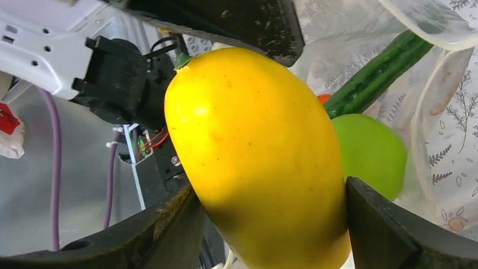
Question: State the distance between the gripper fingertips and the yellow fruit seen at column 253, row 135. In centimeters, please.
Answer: about 5.0 cm

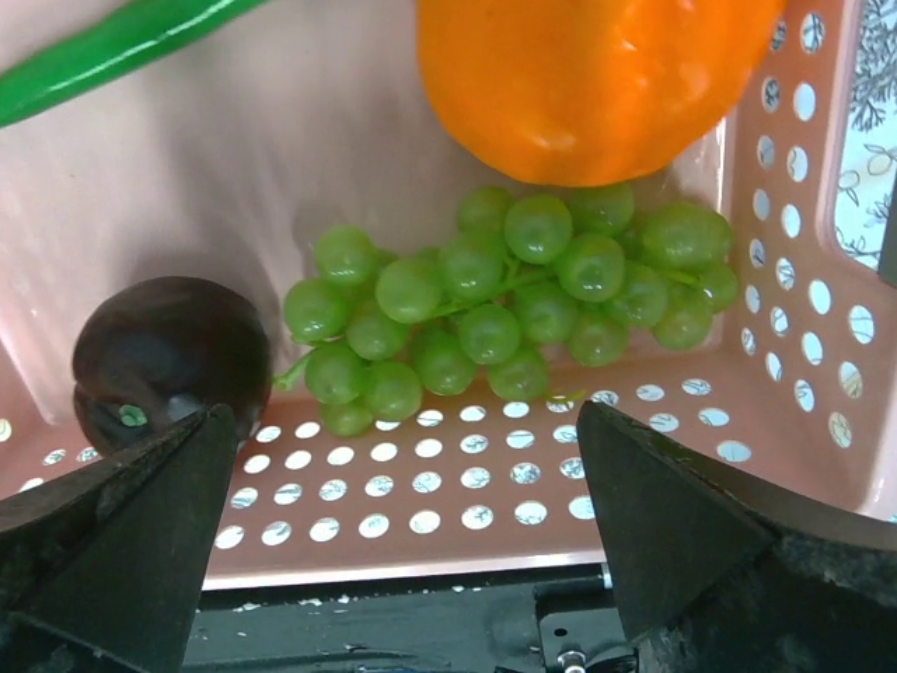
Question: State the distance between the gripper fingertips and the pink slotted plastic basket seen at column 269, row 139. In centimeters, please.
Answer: about 10.3 cm

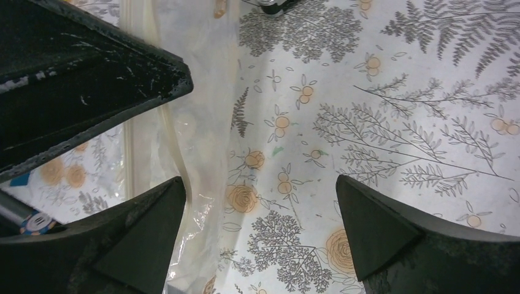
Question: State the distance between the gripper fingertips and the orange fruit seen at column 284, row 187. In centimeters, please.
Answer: about 10.1 cm

